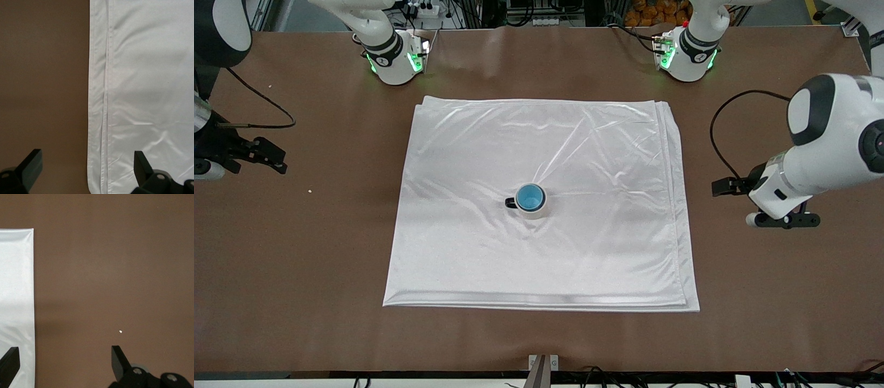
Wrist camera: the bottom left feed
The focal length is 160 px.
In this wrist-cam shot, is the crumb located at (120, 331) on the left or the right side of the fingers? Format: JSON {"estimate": "right"}
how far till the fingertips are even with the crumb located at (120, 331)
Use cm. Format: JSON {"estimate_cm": 37.9}
